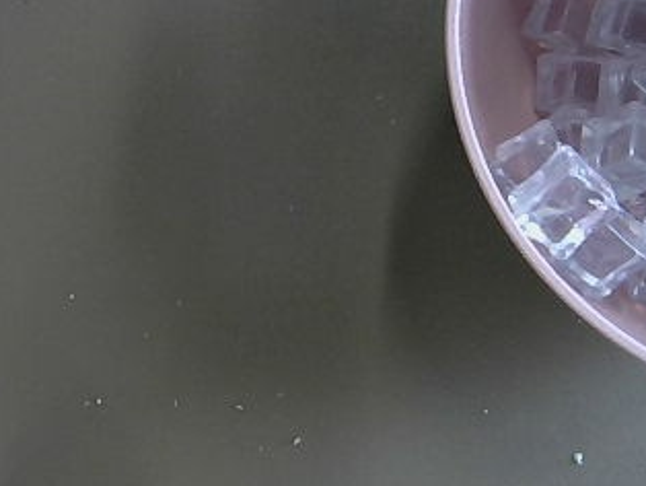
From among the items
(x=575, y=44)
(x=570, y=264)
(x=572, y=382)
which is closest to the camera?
(x=570, y=264)

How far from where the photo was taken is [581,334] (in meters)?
0.353

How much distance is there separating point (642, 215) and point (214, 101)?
157 mm

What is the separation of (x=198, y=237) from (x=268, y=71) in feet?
0.225

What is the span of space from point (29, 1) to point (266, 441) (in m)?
0.191

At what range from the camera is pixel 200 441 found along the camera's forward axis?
35.3cm

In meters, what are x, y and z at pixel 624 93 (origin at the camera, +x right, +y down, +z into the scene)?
(0.095, -0.047, 0.304)

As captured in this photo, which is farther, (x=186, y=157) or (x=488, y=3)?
(x=186, y=157)

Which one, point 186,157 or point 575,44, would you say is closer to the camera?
point 575,44

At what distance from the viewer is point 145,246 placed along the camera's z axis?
0.356 meters

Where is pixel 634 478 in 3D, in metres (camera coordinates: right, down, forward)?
(0.109, 0.083, 0.350)

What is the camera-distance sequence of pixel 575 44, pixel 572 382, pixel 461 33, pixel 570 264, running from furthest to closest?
pixel 572 382 → pixel 575 44 → pixel 570 264 → pixel 461 33

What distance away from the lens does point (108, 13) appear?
360 millimetres

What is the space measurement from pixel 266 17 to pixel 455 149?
87 millimetres

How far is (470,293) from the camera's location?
0.354 metres

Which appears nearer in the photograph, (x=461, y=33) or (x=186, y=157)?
(x=461, y=33)

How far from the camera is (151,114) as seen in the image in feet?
1.174

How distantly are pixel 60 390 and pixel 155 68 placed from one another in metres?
0.126

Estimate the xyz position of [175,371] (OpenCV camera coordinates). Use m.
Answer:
(-0.055, 0.048, 0.354)

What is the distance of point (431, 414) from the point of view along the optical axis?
35.2 cm

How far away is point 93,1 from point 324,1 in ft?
0.294

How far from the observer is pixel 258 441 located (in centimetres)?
35.3

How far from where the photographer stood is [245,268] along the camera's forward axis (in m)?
0.355
